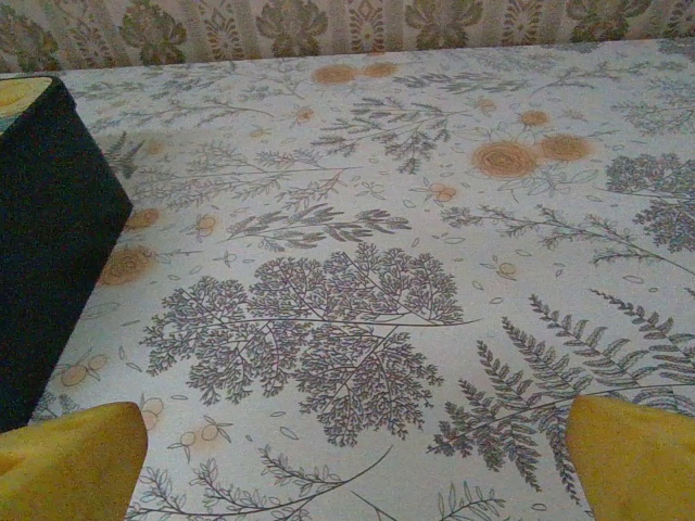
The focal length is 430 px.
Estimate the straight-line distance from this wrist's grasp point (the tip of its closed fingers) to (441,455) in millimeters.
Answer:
85

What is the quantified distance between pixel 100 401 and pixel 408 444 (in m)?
0.137

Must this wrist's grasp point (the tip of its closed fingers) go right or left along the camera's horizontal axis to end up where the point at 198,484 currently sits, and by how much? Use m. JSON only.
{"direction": "left", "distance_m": 0.060}

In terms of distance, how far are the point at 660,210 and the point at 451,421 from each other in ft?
0.576

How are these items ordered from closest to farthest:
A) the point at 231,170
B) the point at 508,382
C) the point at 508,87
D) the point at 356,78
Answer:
1. the point at 508,382
2. the point at 231,170
3. the point at 508,87
4. the point at 356,78

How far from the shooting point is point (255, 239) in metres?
0.247

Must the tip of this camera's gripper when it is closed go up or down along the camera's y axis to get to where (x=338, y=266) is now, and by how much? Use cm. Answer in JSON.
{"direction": "up", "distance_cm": 3.2}

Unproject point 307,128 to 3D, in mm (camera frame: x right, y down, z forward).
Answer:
(-32, -100, 321)

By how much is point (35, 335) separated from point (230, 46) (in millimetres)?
341

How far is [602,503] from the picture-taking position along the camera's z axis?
0.083 meters

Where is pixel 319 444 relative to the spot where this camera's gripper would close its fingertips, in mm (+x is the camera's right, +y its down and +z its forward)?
(-13, 38, 74)

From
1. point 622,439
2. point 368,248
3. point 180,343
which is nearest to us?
point 622,439

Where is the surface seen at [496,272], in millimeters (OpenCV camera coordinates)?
(74, 7, 216)

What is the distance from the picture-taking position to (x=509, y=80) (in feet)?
1.124

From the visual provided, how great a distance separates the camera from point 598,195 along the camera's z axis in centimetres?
24.7

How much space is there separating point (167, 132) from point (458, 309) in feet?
0.883

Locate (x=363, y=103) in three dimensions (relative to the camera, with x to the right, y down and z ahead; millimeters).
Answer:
(10, -125, 338)

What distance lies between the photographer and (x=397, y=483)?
6.14 inches

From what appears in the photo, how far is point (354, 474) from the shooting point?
0.159 m

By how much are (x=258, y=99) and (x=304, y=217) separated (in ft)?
0.522

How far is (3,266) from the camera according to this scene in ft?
0.576

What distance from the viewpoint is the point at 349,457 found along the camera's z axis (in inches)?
6.43

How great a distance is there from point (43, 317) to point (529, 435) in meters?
0.219

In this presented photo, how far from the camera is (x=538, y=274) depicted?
8.38 inches

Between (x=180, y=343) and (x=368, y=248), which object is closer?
(x=180, y=343)

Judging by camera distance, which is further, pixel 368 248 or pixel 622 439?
pixel 368 248

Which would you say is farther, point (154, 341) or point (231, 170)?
point (231, 170)
